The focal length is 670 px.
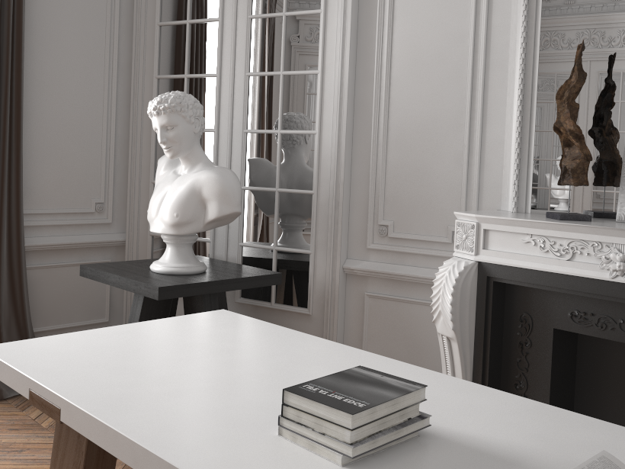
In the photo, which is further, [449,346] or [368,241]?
[368,241]

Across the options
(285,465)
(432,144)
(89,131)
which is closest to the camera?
(285,465)

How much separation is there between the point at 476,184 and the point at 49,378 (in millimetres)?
2250

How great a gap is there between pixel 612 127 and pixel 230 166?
2.11 metres

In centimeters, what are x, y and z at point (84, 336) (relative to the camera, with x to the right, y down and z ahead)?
(-72, 32, 217)

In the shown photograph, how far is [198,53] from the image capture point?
4.06 metres

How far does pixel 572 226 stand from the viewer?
2596 mm

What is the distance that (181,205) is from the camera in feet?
10.8

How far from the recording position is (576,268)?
261 centimetres

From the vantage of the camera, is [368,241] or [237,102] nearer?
[368,241]

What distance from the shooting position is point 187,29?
4072 millimetres

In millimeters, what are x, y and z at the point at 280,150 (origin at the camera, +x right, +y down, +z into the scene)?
(-181, -479, 3821)

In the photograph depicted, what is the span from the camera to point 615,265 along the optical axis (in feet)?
8.15

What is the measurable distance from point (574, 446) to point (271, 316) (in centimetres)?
258

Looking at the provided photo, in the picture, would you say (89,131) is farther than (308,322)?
Yes

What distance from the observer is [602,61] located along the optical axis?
2865 millimetres

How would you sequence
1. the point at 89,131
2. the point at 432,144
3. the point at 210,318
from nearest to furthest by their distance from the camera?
1. the point at 210,318
2. the point at 432,144
3. the point at 89,131

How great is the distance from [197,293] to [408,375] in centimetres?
152

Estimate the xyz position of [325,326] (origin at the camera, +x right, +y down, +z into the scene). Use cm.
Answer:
(7, 50, 374)

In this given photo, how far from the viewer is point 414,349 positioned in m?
3.57

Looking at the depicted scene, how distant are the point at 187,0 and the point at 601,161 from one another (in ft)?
8.55

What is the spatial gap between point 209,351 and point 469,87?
1979 millimetres

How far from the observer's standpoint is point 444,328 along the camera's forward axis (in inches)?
116
